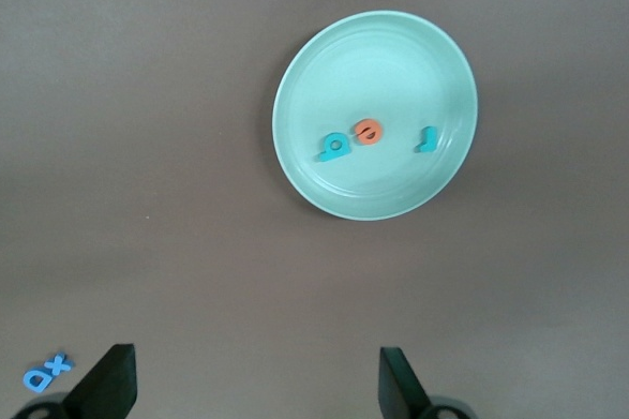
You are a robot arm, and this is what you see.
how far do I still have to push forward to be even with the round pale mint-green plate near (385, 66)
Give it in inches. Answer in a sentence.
The axial distance from the jaws to the round pale mint-green plate near (385, 66) is 9.9 inches.
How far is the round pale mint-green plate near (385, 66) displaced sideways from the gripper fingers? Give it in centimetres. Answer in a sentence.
The side offset from the fingertips to the round pale mint-green plate near (385, 66) works out to 10.5 centimetres right.
